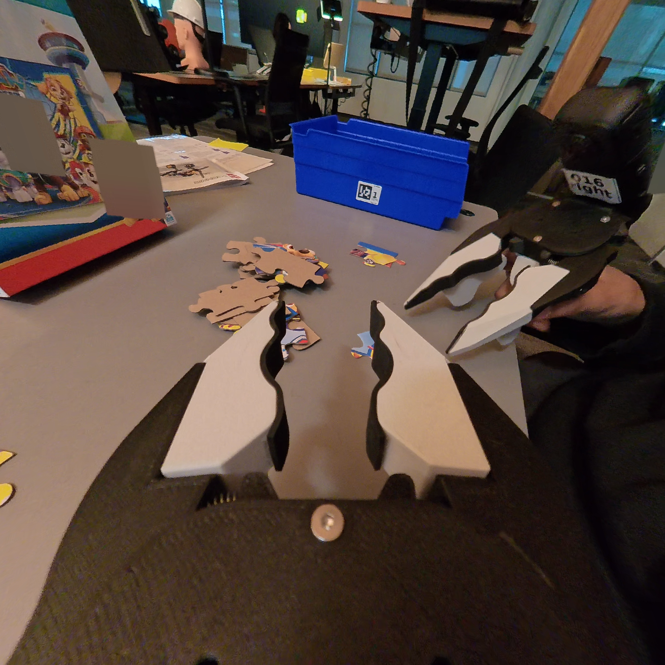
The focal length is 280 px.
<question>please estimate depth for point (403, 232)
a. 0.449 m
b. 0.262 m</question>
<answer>a. 0.449 m</answer>
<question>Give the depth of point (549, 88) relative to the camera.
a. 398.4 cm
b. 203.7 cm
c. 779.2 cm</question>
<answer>b. 203.7 cm</answer>
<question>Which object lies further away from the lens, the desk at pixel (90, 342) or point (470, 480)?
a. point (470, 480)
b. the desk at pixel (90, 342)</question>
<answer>b. the desk at pixel (90, 342)</answer>
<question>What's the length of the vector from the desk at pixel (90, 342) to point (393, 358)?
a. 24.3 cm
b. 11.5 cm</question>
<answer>a. 24.3 cm</answer>
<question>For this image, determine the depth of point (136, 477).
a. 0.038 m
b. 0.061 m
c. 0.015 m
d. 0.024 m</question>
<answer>b. 0.061 m</answer>
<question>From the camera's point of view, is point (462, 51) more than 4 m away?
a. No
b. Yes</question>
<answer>a. No</answer>
